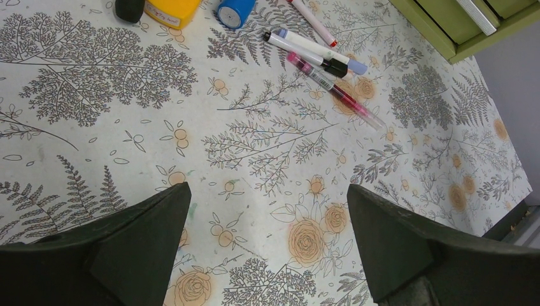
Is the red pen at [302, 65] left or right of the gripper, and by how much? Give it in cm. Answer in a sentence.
The off-center distance of the red pen at [302, 65] from the gripper centerline is 3.6 cm to the right.
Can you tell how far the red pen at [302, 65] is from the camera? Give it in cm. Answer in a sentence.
From the lens, the red pen at [302, 65] is about 29.5 cm away.
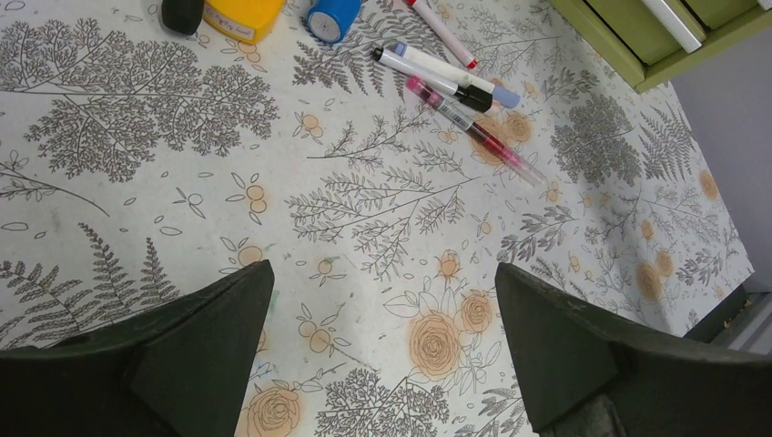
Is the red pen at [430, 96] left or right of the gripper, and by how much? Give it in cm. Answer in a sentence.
The off-center distance of the red pen at [430, 96] from the gripper centerline is 3.4 cm to the right.
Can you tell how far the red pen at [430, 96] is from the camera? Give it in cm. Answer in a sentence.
From the lens, the red pen at [430, 96] is about 29.8 cm away.
